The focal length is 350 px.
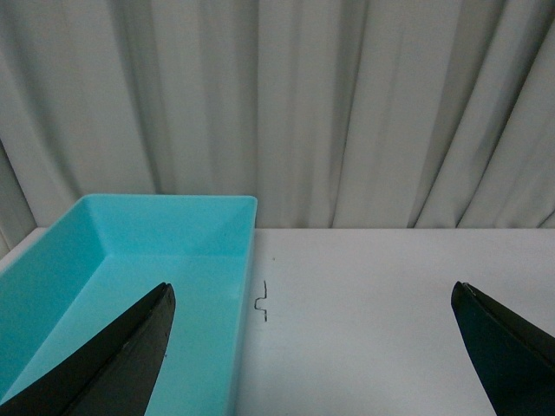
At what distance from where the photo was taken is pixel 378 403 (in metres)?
0.336

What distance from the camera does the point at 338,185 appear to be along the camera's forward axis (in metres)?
0.540

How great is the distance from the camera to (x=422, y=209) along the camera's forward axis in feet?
1.882

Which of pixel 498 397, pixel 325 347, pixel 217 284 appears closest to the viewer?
pixel 498 397

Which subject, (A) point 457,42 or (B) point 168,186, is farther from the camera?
(B) point 168,186

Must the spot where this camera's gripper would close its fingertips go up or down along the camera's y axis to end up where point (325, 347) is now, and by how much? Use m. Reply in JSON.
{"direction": "down", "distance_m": 0.130}

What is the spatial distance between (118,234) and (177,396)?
0.858 feet

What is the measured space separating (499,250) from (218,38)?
20.49 inches

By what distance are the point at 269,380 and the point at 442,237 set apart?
381 millimetres

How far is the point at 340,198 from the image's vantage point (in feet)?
1.796

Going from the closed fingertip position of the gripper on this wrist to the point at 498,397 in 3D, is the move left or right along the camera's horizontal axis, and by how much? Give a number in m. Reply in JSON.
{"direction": "right", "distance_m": 0.045}

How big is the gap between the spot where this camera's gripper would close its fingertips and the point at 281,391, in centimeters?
28.8

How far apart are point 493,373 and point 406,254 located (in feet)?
1.556

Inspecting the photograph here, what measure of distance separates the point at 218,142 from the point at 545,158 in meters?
0.481

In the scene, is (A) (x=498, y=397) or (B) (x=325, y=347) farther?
(B) (x=325, y=347)

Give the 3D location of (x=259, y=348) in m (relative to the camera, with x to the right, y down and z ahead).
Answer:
(-0.019, 0.151, 0.384)

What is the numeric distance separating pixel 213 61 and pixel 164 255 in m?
0.284

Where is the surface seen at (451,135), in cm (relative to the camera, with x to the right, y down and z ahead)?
(25.3, -11.3, 50.0)

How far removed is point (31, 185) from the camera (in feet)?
1.739

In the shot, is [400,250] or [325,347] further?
[400,250]

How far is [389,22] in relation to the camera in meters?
0.401

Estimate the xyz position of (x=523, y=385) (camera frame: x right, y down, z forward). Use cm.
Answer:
(5.4, 3.8, 7.6)

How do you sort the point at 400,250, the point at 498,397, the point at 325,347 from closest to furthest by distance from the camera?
the point at 498,397 < the point at 325,347 < the point at 400,250

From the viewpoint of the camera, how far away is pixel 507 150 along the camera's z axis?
495 mm

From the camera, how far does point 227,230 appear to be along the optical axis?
1.620 ft

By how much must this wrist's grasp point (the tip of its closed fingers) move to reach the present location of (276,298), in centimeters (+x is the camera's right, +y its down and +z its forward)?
(-1.0, 9.0, 34.8)

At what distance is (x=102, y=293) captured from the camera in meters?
0.453
